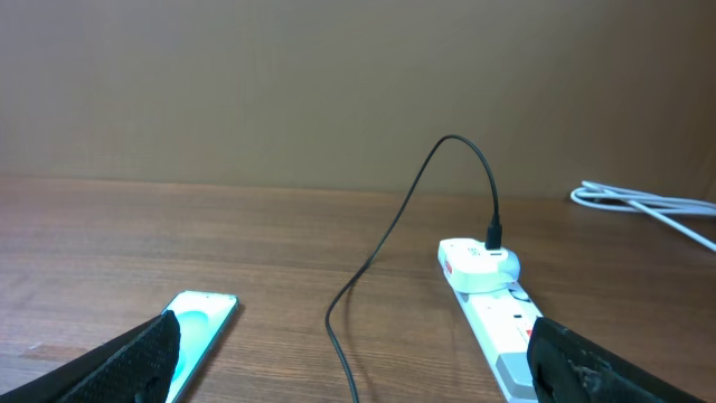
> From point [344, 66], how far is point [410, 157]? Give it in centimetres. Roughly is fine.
18
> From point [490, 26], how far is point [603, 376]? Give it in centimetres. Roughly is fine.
55
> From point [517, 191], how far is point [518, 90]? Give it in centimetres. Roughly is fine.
17
